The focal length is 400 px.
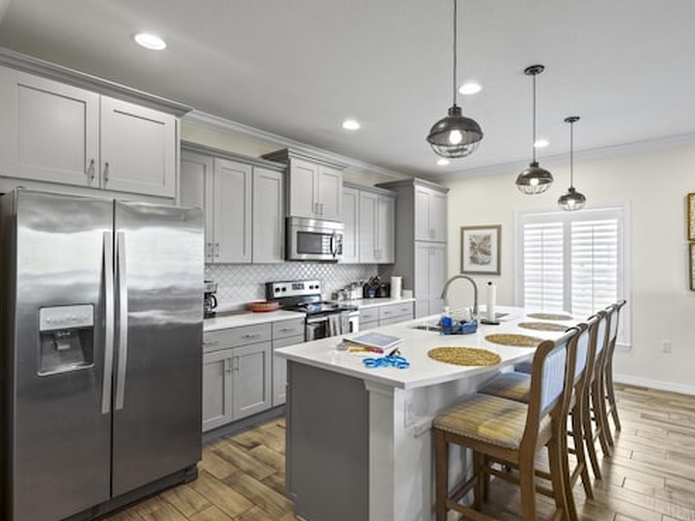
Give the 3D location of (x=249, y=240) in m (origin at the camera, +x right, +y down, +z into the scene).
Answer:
(-0.91, -0.19, 3.73)

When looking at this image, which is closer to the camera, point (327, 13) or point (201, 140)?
point (327, 13)

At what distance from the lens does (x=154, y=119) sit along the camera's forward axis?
270 centimetres

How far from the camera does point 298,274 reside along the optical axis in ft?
15.0

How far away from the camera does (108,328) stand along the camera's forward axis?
85.2 inches

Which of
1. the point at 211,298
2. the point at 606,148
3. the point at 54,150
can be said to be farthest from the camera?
the point at 606,148

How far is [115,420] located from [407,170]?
15.2 ft

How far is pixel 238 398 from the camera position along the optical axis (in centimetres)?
325

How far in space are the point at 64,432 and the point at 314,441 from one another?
4.12 ft

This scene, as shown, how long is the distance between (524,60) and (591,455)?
254 cm

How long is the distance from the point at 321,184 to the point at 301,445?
285 cm

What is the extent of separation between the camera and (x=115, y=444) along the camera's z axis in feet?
7.38

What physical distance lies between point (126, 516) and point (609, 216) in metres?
5.12

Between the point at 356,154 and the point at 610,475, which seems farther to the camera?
the point at 356,154

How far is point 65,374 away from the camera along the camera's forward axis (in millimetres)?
2081

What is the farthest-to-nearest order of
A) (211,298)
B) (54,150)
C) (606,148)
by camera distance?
1. (606,148)
2. (211,298)
3. (54,150)

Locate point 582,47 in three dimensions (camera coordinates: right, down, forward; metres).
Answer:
(1.43, -1.29, 2.31)

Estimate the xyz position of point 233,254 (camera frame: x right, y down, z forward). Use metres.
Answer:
(-1.01, -0.05, 3.60)

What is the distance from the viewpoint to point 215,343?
3.09m

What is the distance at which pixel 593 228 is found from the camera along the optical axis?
4.51 meters

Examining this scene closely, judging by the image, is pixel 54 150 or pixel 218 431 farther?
pixel 218 431

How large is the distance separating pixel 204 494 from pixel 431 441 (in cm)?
146

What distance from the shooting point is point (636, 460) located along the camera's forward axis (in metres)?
2.70
